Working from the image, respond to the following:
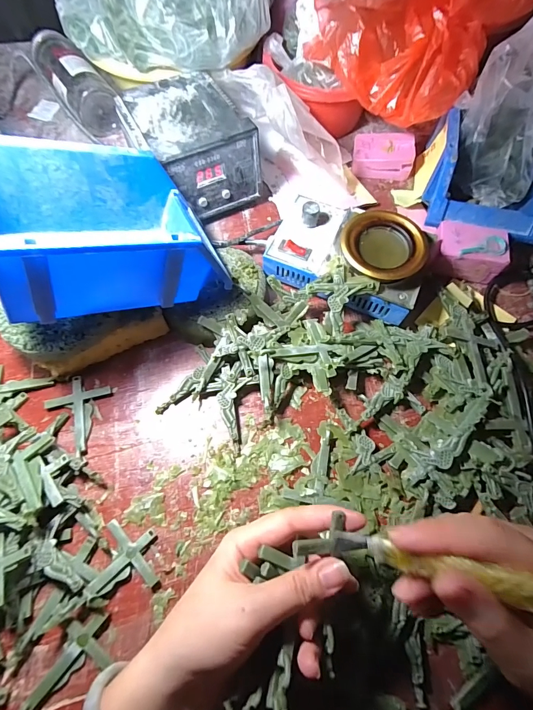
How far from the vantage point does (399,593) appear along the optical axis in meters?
0.190

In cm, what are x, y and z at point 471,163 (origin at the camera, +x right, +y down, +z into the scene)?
(21.6, -20.2, 37.3)

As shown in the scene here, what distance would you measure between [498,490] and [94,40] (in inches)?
24.05

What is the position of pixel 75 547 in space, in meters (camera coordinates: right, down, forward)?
(-0.153, 0.154, 0.283)

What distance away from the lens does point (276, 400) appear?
1.036 ft

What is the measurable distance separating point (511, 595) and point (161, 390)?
0.934ft

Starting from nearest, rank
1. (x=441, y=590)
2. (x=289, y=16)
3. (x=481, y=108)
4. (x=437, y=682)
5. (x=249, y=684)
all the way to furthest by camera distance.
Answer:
1. (x=441, y=590)
2. (x=249, y=684)
3. (x=437, y=682)
4. (x=481, y=108)
5. (x=289, y=16)

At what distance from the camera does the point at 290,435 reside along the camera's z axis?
1.042 ft

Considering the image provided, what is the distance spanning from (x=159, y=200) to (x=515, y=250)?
392mm

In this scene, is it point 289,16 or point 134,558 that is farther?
point 289,16

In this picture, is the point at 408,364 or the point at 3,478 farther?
the point at 408,364

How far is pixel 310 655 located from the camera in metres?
0.197

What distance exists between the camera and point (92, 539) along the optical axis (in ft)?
0.907

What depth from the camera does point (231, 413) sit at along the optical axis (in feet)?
1.036

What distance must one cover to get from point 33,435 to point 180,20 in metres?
0.425

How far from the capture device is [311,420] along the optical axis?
325 mm

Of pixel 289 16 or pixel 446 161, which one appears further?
pixel 289 16

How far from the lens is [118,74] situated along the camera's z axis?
1.387ft

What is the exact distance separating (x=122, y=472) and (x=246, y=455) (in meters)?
0.108

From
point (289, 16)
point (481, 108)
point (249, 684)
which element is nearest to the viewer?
point (249, 684)

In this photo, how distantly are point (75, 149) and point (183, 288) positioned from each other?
0.131m

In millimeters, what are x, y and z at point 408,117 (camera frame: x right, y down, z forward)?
(155, -261, 386)

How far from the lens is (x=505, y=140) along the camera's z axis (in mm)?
353
